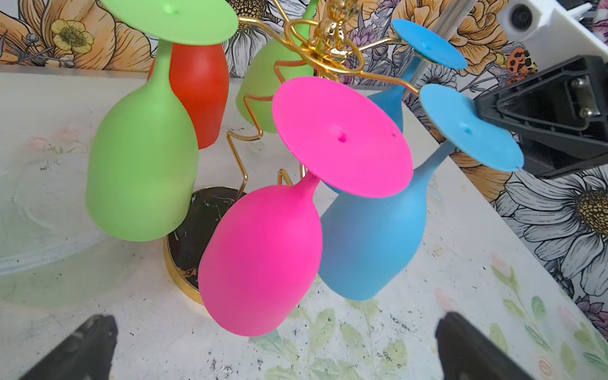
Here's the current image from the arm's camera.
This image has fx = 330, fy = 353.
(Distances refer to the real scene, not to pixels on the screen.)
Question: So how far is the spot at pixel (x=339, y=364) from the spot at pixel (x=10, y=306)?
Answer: 35.3 cm

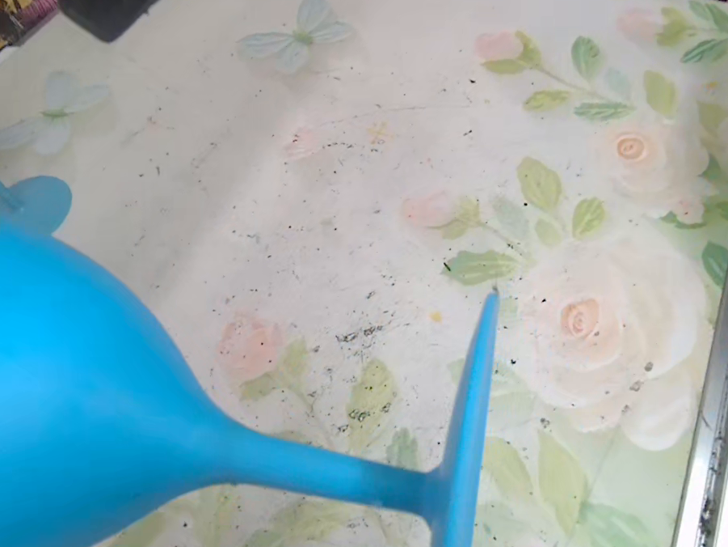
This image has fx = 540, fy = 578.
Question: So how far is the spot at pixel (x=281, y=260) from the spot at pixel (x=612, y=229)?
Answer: 24.3 cm

